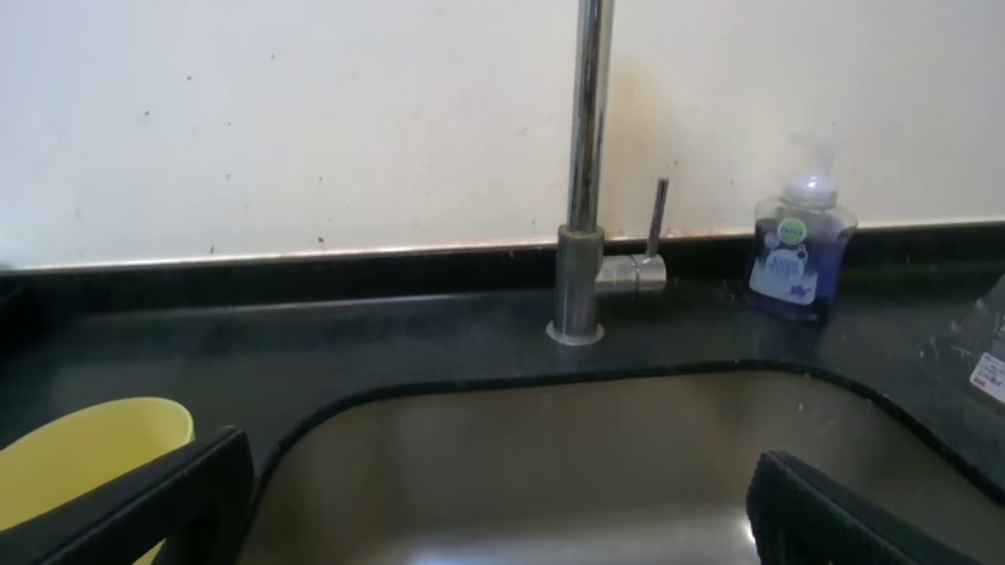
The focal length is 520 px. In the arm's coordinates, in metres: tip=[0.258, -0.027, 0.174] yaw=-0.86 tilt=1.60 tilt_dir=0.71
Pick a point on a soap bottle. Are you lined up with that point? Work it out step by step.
Soap bottle: pixel (801, 250)
Where the gripper would land if it went straight down: below the picture
Error right in the picture ~ 0.234 m
Error up in the picture ~ 0.320 m
Picture right, in the arm's axes = (cos(yaw), sin(yaw)) = (cos(-0.86), sin(-0.86)) = (0.652, -0.758)
Picture up, in the arm's axes = (-sin(yaw), cos(yaw)) = (0.758, 0.652)
Move = error right * picture right + error up * picture up = 0.234 * (0.652, -0.758) + 0.320 * (0.758, 0.652) = (0.395, 0.031) m
Goal = tip + move = (0.258, -0.027) + (0.395, 0.031) = (0.653, 0.004) m
Length of the move = sqrt(0.395**2 + 0.031**2) = 0.396 m
Lined up (within 0.02 m)? 0.396 >= 0.02, so no
